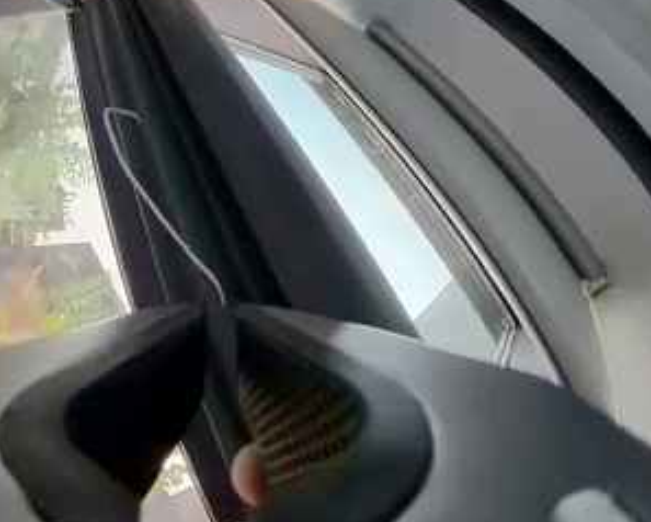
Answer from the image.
<question>What's the straight distance from the spot at (459, 3) over to the spot at (465, 3), in cm? Reply in plain English.</question>
<answer>I'd say 4.6 centimetres.</answer>
<question>Let me know the depth of the spot at (432, 91). [cm] Reply in plain English.</question>
<answer>I'd estimate 69.0 centimetres.</answer>
<question>Looking at this photo, what's the depth of the spot at (503, 25), in cm? Reply in plain English.</question>
<answer>I'd estimate 69.4 centimetres.</answer>
